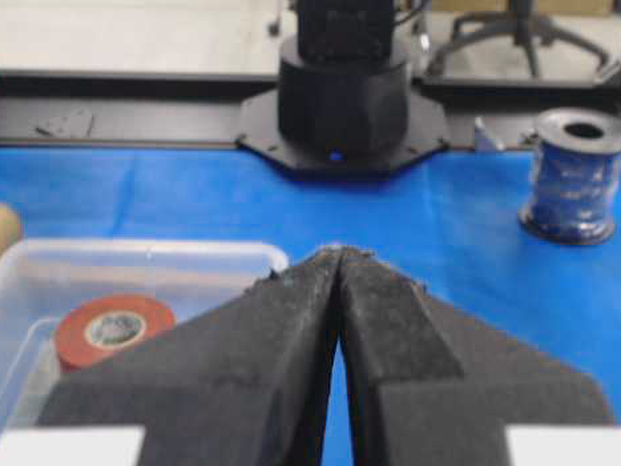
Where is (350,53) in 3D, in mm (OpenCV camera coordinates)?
(34, -153, 724)

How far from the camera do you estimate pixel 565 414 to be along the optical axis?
8.7 centimetres

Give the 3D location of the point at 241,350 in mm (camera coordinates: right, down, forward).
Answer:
(-8, 14, 104)

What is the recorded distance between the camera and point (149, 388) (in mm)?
92

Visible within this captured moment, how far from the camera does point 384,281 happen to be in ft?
0.447

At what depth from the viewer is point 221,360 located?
3.97 inches

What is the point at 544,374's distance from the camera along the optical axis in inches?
3.70

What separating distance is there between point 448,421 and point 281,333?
3.0 centimetres

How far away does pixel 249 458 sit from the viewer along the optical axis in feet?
0.288

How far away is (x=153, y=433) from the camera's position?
0.294ft

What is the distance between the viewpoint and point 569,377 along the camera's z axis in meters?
0.093

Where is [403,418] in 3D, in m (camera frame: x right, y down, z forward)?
(0.010, 0.019, 0.088)

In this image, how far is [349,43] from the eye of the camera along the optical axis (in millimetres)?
716

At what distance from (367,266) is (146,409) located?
0.064 metres
